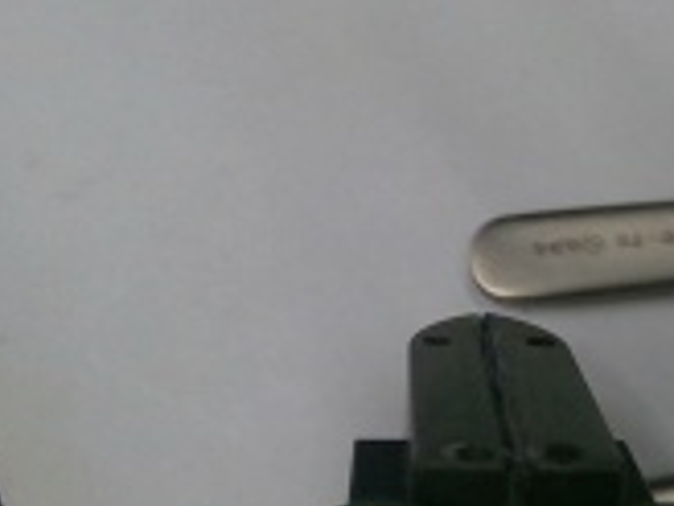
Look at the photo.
the camera and pixel (x=454, y=228) more than 30 centimeters apart? Reply YES or NO.
Answer: NO.
the camera and pixel (x=602, y=351) more than 21 centimeters apart? Reply YES or NO.
Answer: NO.
the camera and pixel (x=659, y=236) more than 5 centimeters apart? Reply YES or NO.
Answer: YES.
the camera and pixel (x=421, y=425) more than 4.2 centimeters apart? Reply YES or NO.
Answer: YES.
the camera and pixel (x=228, y=413) more than 23 centimeters apart? Reply YES or NO.
Answer: NO.
the camera and pixel (x=55, y=347) more than 30 centimeters apart? Reply YES or NO.
Answer: NO.
